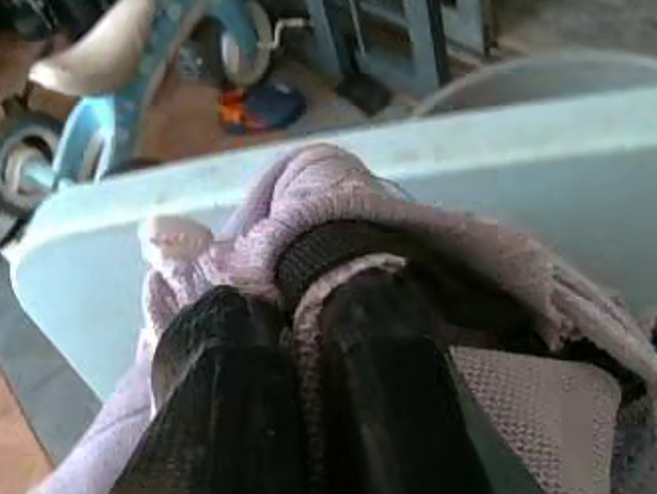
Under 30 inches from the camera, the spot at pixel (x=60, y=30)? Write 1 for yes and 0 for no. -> 0
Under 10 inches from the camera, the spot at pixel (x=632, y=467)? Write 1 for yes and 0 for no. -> 1
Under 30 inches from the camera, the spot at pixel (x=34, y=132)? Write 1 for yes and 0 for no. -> 0
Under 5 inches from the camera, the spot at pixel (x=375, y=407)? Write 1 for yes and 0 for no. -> 1
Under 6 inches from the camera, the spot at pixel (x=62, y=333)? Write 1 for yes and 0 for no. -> 0
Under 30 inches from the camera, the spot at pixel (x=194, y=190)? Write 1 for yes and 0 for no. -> 1
